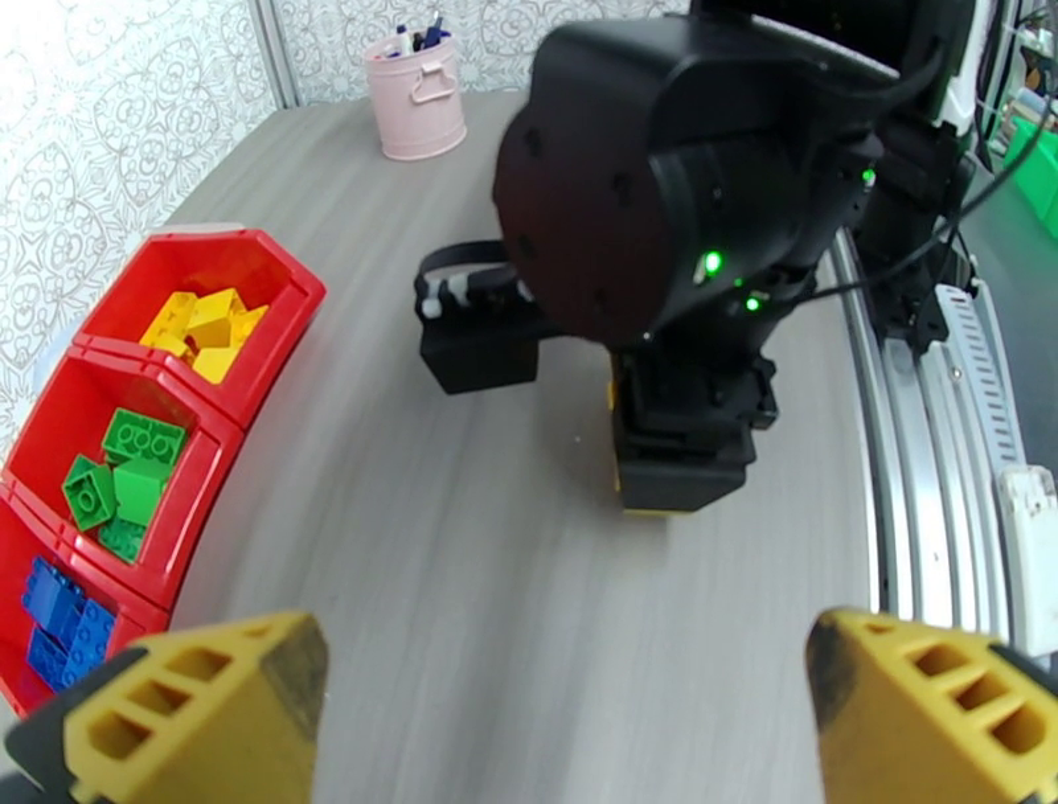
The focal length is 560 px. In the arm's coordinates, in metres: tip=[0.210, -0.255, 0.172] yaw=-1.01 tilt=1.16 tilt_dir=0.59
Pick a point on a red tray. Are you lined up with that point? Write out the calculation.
Red tray: at (167, 554)
Where the gripper would land if lowered straight down: (582, 718)
Gap right in the image: about -0.225 m
Gap up in the image: about 0.056 m
Image right, in the arm's axes = (cos(yaw), sin(yaw)) = (cos(-1.01), sin(-1.01)) = (0.532, -0.847)
Image up, in the arm's axes = (-sin(yaw), cos(yaw)) = (0.847, 0.532)
Move = gap right * image right + gap up * image up = -0.225 * (0.532, -0.847) + 0.056 * (0.847, 0.532) = (-0.072, 0.220) m
Goal = tip + move = (0.210, -0.255) + (-0.072, 0.220) = (0.138, -0.035) m
Distance to move = sqrt((-0.072)^2 + 0.220^2) = 0.231 m
Lined up (within 0.02 m)? 0.231 >= 0.02, so no
